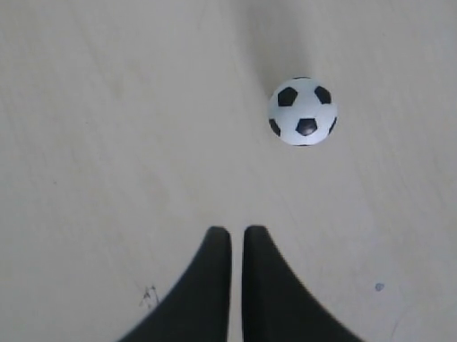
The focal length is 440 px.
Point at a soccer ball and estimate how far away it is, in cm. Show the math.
Location: (304, 111)
Edge pixels: (268, 111), (337, 111)
Apparent span = 337 - 268 = 69 px
Physical span ~ 3.4 cm
Depth = focal length * physical span / apparent span = 440 * 3.4 / 69 = 21.7 cm
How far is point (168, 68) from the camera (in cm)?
24.4
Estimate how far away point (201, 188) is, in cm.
24.4
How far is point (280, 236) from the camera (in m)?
0.245
